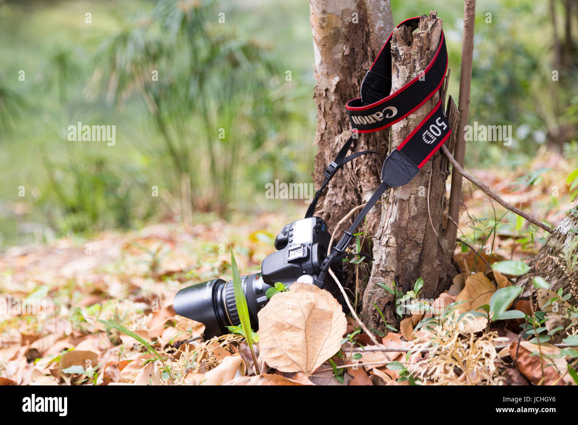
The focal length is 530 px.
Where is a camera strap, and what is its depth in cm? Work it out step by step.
Location: (386, 116)
Edges: (321, 285), (441, 33)
Apparent span = sqrt((441 - 321)**2 + (285 - 33)**2) = 279 px
Real span ~ 32.8 cm
Distance from the camera = focal length * real span / apparent span = 530 * 32.8 / 279 = 62.3 cm
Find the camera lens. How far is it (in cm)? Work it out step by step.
Location: (217, 305)
Edges: (175, 307), (256, 301)
Apparent span = sqrt((256 - 175)**2 + (307 - 301)**2) = 81 px
Real span ~ 10.5 cm
Distance from the camera = focal length * real span / apparent span = 530 * 10.5 / 81 = 68.7 cm
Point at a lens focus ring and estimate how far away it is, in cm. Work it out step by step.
Location: (251, 297)
Edges: (250, 275), (255, 322)
Apparent span = sqrt((255 - 250)**2 + (322 - 275)**2) = 47 px
Real span ~ 6.0 cm
Distance from the camera = focal length * real span / apparent span = 530 * 6.0 / 47 = 67.7 cm
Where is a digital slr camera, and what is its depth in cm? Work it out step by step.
Location: (273, 270)
Edges: (191, 318), (330, 235)
Apparent span = sqrt((330 - 191)**2 + (318 - 235)**2) = 162 px
Real span ~ 20.7 cm
Distance from the camera = focal length * real span / apparent span = 530 * 20.7 / 162 = 67.7 cm
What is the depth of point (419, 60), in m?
0.597
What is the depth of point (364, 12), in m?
0.696
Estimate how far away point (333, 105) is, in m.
0.729
